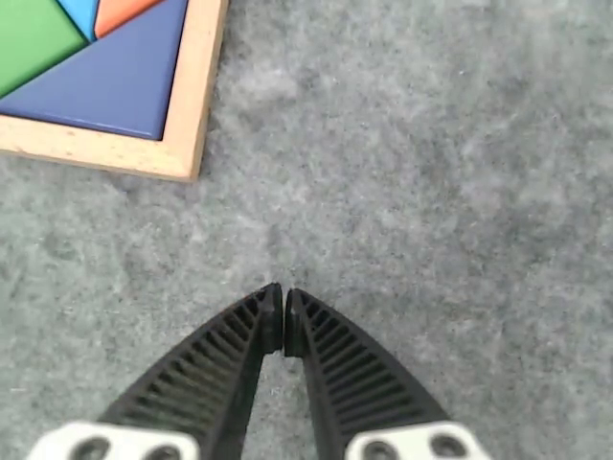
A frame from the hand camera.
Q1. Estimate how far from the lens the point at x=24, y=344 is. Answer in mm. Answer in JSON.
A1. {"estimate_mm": 127}

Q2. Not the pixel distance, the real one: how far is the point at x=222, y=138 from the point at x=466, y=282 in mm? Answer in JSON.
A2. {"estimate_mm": 88}

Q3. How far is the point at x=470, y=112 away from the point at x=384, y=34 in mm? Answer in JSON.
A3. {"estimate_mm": 38}

